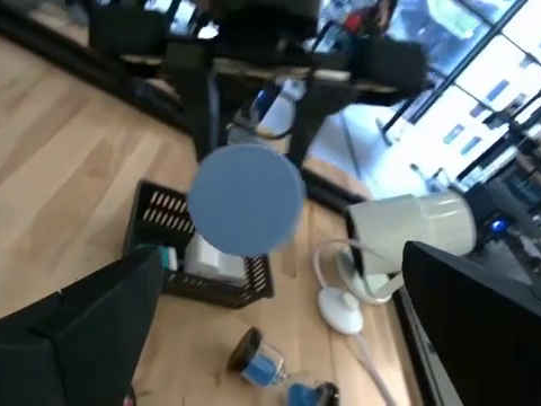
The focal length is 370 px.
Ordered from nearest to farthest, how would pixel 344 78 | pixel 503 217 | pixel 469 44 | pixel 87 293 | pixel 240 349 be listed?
pixel 87 293 < pixel 344 78 < pixel 240 349 < pixel 503 217 < pixel 469 44

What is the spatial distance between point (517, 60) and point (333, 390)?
16.124ft

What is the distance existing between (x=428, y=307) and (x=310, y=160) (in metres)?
0.687

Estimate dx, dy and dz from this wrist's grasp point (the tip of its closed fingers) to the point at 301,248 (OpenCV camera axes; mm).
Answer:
(39, 50, 441)

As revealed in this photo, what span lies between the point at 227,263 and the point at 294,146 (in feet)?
0.694

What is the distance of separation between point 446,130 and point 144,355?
15.910 feet

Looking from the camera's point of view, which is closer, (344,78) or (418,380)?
(344,78)

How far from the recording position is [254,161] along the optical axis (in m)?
0.136

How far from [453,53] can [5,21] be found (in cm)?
459.3

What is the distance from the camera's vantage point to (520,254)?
312.3 centimetres

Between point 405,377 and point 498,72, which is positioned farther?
point 498,72

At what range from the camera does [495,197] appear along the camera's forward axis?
10.300 ft

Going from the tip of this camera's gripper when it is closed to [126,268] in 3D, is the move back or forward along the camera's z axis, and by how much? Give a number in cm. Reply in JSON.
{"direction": "back", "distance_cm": 2.6}

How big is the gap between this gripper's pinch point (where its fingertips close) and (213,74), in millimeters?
139

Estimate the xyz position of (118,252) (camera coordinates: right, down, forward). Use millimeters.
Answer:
(-157, 50, 373)

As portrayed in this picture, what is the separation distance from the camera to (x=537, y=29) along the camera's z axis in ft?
13.016

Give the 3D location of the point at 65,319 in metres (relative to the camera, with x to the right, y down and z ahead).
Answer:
(-0.035, 0.020, 0.061)

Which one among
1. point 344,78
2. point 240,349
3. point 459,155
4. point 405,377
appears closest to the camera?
point 344,78

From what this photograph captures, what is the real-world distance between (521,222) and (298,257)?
3268 mm

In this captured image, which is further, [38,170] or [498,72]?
[498,72]

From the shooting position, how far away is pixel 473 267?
0.289 feet

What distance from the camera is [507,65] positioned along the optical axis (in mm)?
4139

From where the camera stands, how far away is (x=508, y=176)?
3538mm

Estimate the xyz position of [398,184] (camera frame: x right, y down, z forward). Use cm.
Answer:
(117.2, -17.2, 341.9)

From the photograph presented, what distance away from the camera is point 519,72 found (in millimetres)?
4144

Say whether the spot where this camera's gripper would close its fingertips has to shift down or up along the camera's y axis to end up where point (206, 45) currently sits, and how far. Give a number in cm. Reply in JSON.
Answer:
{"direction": "up", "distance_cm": 10.5}

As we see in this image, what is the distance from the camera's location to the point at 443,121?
4.469 metres
